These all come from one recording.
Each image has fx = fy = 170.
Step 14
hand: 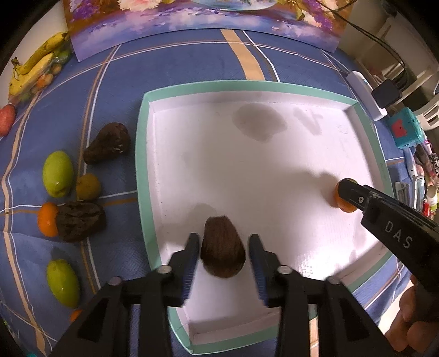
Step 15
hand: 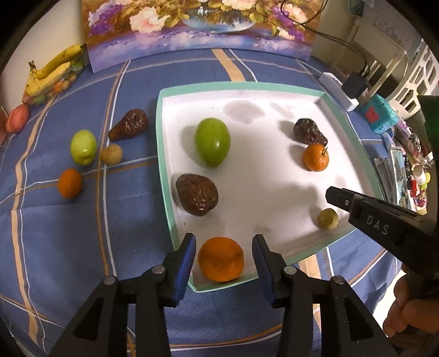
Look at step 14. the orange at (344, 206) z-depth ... 13.1 centimeters
